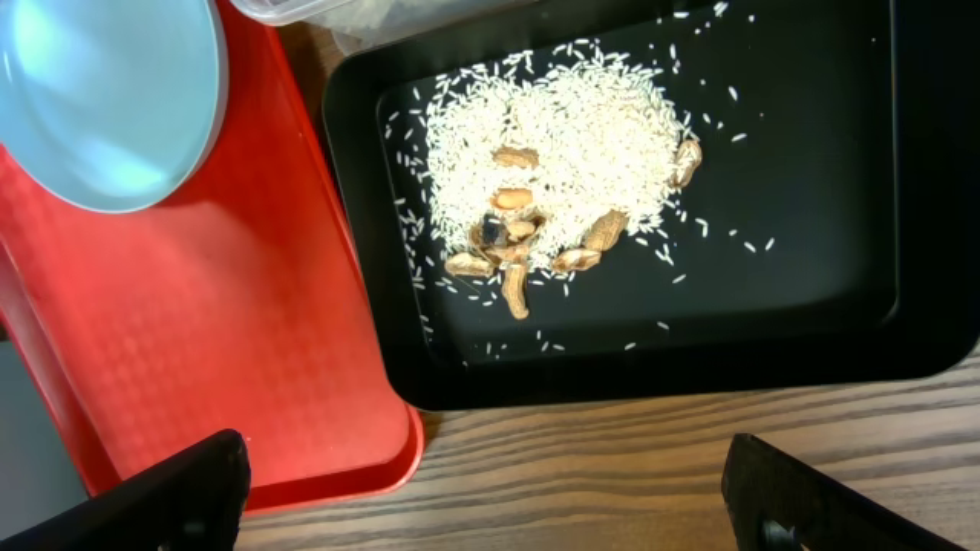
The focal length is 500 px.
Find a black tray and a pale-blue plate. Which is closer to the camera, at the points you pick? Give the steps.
Black tray: pixel (842, 306), depth ≈ 24.5 cm
Pale-blue plate: pixel (114, 69), depth ≈ 30.9 cm
Depths: 24.5 < 30.9
Closer to the camera: black tray
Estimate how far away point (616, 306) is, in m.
0.271
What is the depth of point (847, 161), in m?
0.230
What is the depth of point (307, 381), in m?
0.334
